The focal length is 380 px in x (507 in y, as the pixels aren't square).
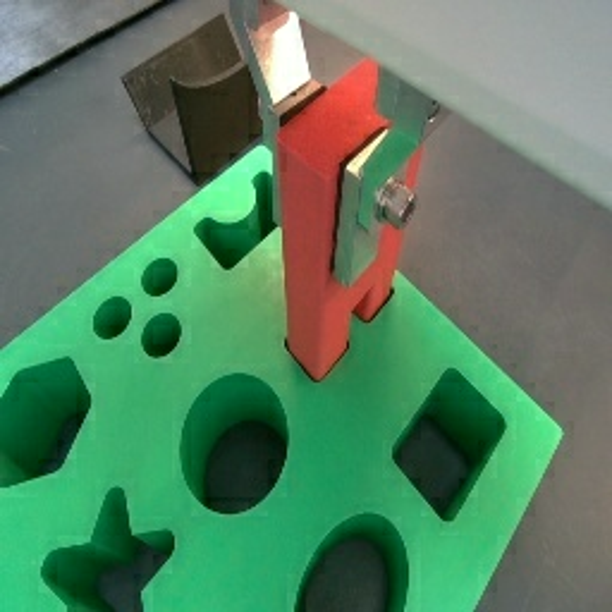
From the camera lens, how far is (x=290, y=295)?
0.170 metres

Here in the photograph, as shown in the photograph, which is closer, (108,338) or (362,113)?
(362,113)

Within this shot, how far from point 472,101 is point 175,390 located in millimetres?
169

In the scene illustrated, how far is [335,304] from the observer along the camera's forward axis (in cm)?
16.5

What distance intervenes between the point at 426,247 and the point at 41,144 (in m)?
0.359

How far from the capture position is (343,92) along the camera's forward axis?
0.440ft

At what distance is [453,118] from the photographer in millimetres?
368

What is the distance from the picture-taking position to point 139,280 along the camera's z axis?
8.86 inches

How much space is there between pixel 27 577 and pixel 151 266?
0.431 ft

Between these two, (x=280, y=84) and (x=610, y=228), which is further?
(x=610, y=228)

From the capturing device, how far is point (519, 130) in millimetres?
69

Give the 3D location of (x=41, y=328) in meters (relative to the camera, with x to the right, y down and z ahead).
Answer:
(-0.146, 0.009, 0.211)

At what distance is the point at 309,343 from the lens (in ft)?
0.587

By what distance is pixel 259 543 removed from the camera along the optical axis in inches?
6.45

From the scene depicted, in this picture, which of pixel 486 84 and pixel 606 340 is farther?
pixel 606 340

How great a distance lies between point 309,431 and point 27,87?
419 mm

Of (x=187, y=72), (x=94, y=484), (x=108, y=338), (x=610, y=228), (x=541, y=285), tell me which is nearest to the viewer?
(x=94, y=484)

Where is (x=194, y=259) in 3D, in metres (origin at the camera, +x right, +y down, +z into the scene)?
(-0.064, -0.023, 0.231)

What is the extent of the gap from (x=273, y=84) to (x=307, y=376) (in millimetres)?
111

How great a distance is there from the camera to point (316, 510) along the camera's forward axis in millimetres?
170

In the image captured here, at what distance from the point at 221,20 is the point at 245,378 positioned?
0.982ft

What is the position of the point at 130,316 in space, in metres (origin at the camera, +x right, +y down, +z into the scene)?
(-0.102, 0.004, 0.226)

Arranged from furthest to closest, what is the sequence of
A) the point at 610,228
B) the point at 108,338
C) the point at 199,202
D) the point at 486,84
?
the point at 610,228 > the point at 199,202 > the point at 108,338 > the point at 486,84
